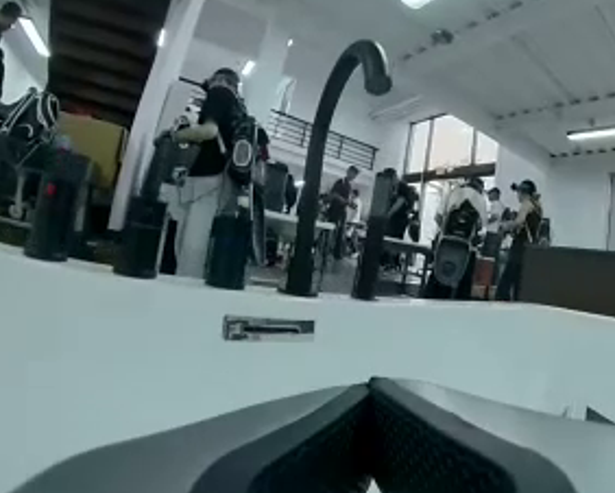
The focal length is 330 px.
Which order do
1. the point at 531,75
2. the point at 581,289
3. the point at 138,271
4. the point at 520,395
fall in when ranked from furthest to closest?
1. the point at 531,75
2. the point at 581,289
3. the point at 520,395
4. the point at 138,271

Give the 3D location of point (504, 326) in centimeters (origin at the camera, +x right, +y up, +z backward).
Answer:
(38.3, -16.7, -57.0)

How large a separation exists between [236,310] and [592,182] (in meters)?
5.927

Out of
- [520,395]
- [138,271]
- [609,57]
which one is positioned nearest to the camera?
[138,271]

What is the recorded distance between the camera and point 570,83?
270.8 cm

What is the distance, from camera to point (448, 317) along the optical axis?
1.650 feet

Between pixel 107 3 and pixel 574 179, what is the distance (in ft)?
22.387

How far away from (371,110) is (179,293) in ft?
18.063

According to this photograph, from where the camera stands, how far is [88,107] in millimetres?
3613

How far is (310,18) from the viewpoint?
2813 mm

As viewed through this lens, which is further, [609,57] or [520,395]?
[609,57]

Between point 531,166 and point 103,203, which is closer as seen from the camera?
point 103,203

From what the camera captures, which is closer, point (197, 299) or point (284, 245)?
point (197, 299)

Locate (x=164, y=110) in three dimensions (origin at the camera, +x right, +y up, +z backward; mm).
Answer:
(-1837, 1654, -3869)

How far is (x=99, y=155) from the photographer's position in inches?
91.62

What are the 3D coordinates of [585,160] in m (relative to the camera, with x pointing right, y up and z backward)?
(4.484, 1.352, -4.025)

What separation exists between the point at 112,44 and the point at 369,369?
4117mm

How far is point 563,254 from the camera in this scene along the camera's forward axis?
91.6 centimetres

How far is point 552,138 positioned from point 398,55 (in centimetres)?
283.8

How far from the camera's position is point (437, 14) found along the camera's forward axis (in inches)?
95.36

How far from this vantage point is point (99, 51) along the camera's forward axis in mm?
3126

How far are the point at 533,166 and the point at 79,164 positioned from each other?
18.921 feet

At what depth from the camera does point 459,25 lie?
2.471m
